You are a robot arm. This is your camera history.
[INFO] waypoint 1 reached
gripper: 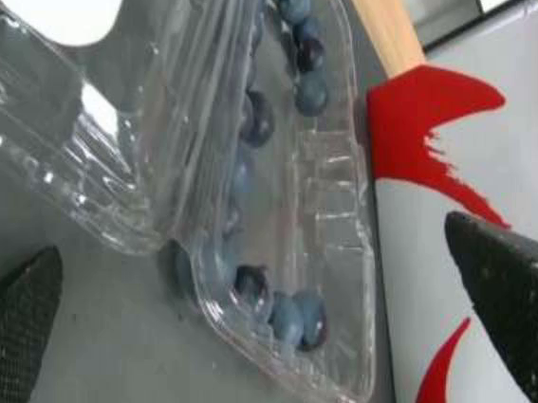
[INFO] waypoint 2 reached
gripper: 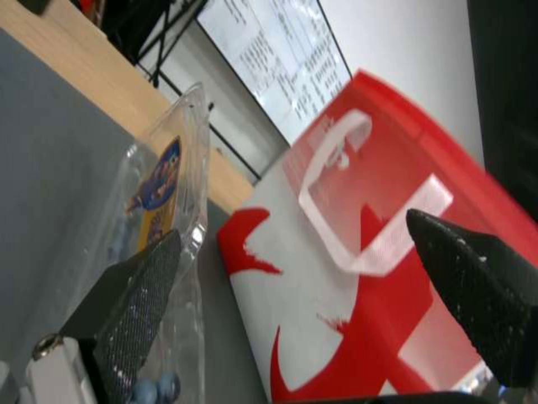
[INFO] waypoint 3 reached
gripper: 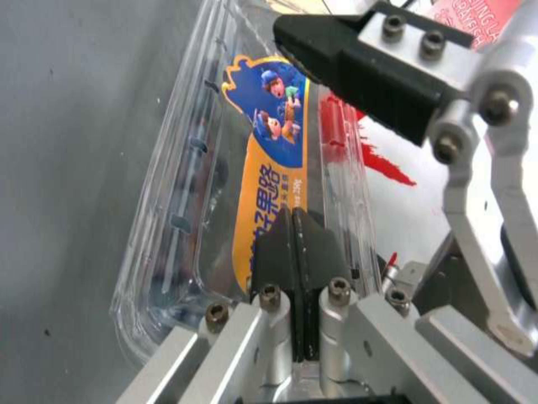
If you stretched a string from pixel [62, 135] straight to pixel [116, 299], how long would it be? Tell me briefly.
Estimated: 5.6cm.
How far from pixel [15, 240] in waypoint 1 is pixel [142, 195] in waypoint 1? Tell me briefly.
Estimated: 4.5cm.
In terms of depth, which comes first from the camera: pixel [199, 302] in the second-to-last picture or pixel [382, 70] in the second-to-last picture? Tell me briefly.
Pixel [199, 302] in the second-to-last picture, I think.
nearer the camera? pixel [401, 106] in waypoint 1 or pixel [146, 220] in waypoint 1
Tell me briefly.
Pixel [146, 220] in waypoint 1 is in front.
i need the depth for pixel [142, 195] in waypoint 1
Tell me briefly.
Around 14.3cm.
